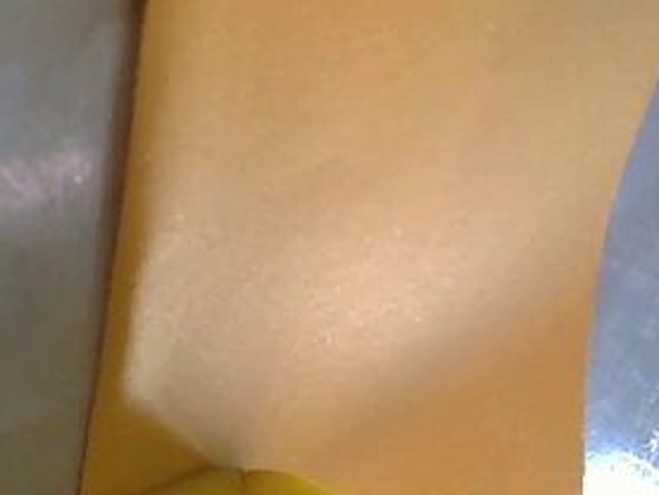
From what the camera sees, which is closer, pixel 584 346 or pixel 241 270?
pixel 241 270

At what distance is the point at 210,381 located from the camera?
0.084 m

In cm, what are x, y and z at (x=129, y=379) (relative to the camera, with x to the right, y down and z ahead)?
(-1.6, 1.1, 7.6)

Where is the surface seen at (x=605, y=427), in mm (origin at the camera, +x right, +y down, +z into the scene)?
(54, 35, 196)

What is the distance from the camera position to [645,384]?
0.208 m

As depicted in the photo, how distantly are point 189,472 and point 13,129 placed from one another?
4.1cm

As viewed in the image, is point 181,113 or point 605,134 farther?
point 605,134

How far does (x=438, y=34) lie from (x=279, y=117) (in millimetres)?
23

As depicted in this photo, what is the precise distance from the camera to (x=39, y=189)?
0.204 ft

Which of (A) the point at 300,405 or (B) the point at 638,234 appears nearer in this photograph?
(A) the point at 300,405

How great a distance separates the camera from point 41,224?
0.209ft

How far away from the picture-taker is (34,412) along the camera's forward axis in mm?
70

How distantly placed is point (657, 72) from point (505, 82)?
0.047m

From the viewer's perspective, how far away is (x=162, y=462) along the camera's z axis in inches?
3.29

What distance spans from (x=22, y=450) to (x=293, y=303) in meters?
0.029

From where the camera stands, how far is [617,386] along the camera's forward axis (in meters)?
0.191

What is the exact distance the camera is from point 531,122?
0.114 meters

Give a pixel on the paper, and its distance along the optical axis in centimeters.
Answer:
(391,124), 9.1 centimeters
